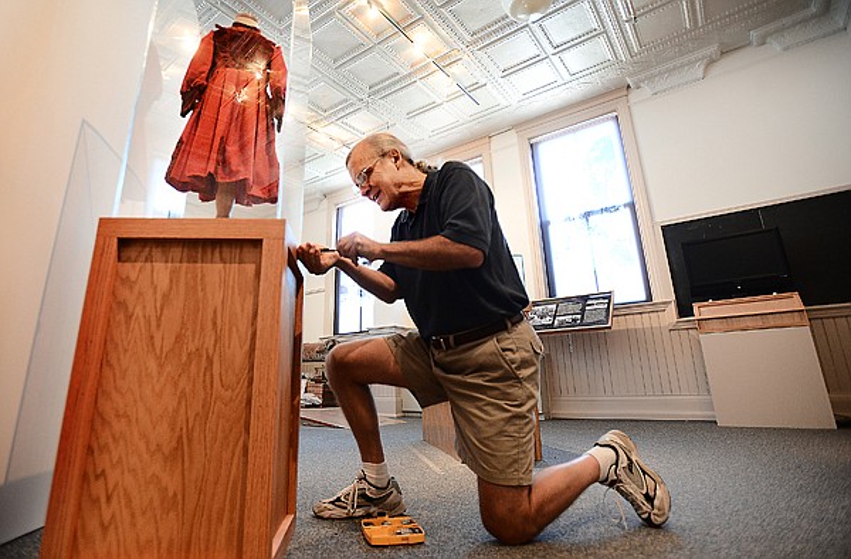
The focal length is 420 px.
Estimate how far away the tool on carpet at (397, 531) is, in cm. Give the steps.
Edge pixels: (361, 533), (423, 530)
Real span ≈ 15.8 cm
Apparent span = √((423 − 361)² + (533 − 530)²) = 62 px
Distance from the camera = focal length × real span / apparent span = 420 × 15.8 / 62 = 107.0 cm
